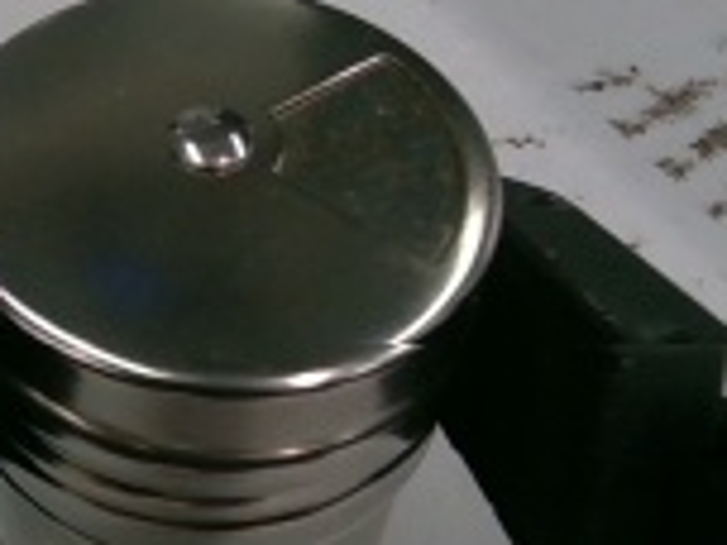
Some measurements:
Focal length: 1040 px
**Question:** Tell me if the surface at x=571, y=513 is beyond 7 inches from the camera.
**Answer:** No

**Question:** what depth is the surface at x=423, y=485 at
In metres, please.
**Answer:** Approximately 0.150 metres

